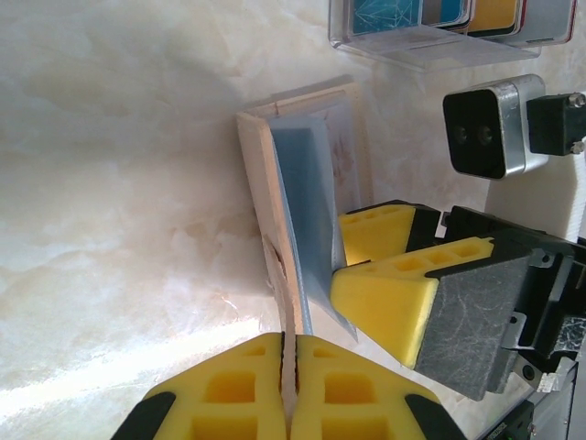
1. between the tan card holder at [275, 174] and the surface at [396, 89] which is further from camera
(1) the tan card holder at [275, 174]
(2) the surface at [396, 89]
2
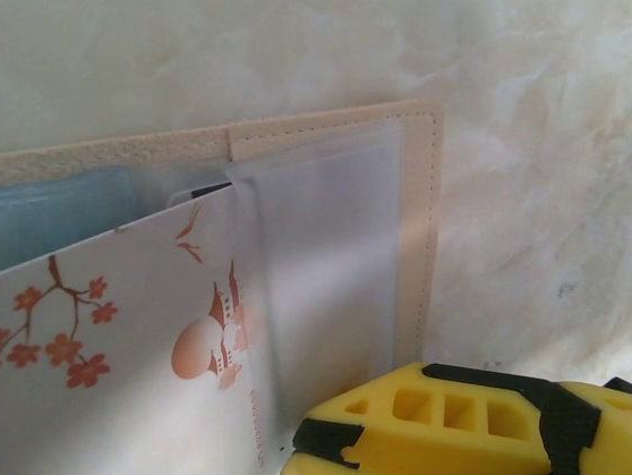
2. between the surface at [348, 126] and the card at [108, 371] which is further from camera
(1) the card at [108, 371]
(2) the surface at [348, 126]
2
